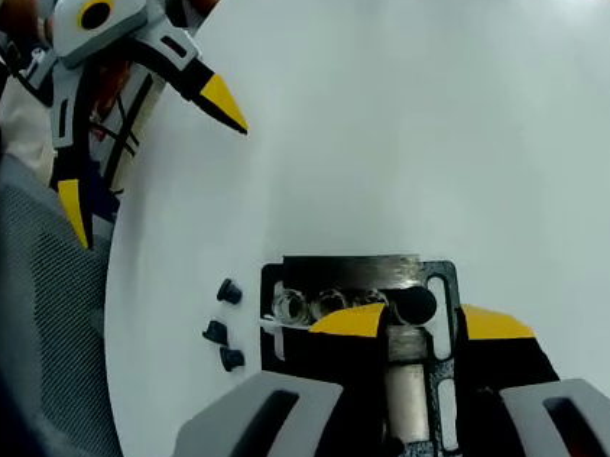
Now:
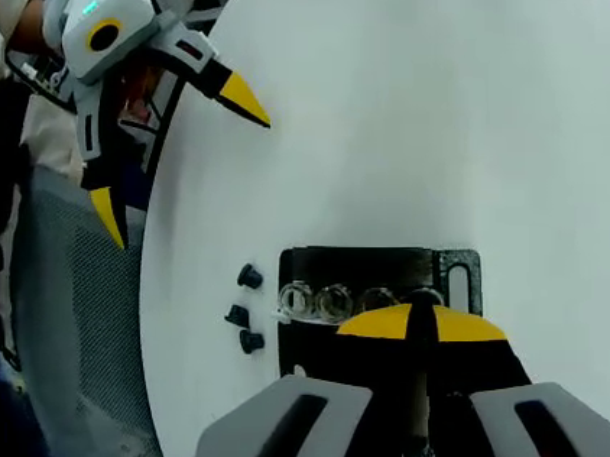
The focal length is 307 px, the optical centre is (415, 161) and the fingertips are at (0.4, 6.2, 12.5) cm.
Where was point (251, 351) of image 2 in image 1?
[232, 368]
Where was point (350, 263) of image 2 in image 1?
[337, 271]
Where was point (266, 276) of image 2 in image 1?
[245, 291]
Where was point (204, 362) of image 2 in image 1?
[179, 380]
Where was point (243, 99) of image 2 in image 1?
[223, 101]
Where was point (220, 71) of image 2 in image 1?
[202, 71]
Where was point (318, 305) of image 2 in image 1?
[310, 312]
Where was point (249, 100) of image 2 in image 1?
[229, 103]
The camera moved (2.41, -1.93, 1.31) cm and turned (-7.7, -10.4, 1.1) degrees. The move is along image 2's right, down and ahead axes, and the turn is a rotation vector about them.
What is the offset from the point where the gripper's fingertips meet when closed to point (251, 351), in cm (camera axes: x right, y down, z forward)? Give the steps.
Match in image 1: (232, 368)
Lens distortion: too large to triangulate
Depth by eye ≈ 16.7 cm
Right of the camera ≈ -11.8 cm
Down from the camera ≈ 13.7 cm
From the fingertips = (right, down, depth) − fingertips = (-11.8, 13.7, 16.7) − (0.4, 6.2, 12.5) = (-12.2, 7.5, 4.2) cm
Would the fingertips close on that exact spot? no
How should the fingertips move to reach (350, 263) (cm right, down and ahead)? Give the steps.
Match in image 1: (337, 271)
Lens distortion: small
Corrected for the turn = (337, 271) rotated by (7.7, 10.4, -1.1) degrees = (398, 225)
Disparity in x = 398 − 350 = 48 px
Pixels from centre = 398 − 415 = -17 px
Depth = (focal length × move right − pixels from centre × move ahead) / disparity = (307 × 2.41 − (-17) × 1.31) / 48 = (739.87 − (-22.27)) / 48 = 762.14 / 48 = 15.9 cm
Right of the camera ≈ -3.6 cm
Down from the camera ≈ 5.6 cm
From the fingertips = (right, down, depth) − fingertips = (-3.6, 5.6, 15.9) − (0.4, 6.2, 12.5) = (-4.0, -0.6, 3.4) cm
Would the fingertips close on that exact spot? no
